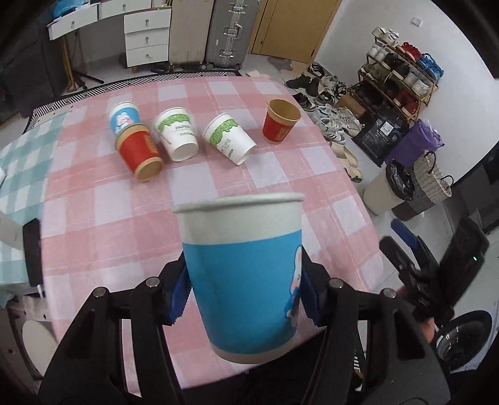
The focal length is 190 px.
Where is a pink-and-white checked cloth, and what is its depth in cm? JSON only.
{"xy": [109, 230], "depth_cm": 25.3}
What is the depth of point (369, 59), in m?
1.220
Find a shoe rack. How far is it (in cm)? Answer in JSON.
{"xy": [361, 75], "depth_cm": 127.8}
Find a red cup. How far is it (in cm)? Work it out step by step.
Location: (274, 132)
Edge pixels: (266, 112), (290, 130)
Span in the image = √((290 - 266)² + (130 - 112)²) = 30 px
Real span ≈ 6.0 cm
Depth = focal length × real span / span in the image = 190 × 6.0 / 30 = 38.0 cm
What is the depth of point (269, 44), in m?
1.699
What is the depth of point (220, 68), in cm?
139.9
